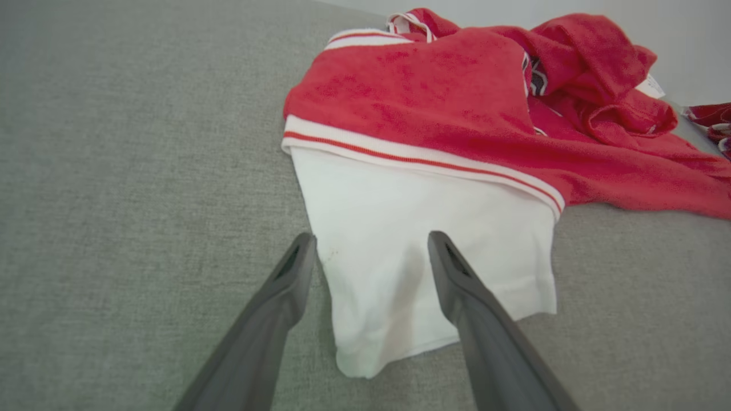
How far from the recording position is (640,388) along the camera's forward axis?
129mm

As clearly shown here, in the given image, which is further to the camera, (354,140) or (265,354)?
(354,140)

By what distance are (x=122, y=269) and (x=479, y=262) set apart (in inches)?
5.88

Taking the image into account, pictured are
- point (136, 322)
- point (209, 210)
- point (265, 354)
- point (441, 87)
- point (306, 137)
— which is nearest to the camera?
point (265, 354)

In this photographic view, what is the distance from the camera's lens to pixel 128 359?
92 mm

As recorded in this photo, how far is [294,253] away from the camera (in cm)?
9.2

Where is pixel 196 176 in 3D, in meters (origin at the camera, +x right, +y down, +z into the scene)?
(-0.078, -0.019, 0.127)

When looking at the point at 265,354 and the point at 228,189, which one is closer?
the point at 265,354

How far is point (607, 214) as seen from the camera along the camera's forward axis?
181 mm

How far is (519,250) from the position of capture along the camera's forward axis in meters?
0.134

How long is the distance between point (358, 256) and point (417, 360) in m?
0.049

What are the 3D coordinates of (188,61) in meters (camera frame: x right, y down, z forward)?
(-0.112, -0.099, 0.171)

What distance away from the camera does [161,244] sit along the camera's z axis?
110mm

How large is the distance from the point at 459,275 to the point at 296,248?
5.3 centimetres

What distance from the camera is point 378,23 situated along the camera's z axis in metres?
0.278

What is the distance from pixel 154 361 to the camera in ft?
0.307

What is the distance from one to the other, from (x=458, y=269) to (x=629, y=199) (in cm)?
17.9

